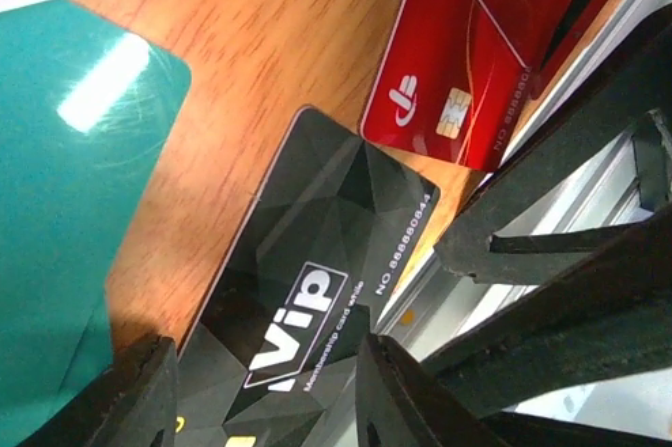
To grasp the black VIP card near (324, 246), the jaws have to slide right.
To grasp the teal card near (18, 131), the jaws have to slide left.
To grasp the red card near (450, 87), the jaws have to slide right.
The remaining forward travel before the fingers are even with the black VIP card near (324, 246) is 2.4cm.
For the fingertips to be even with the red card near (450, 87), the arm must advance 4.8cm.
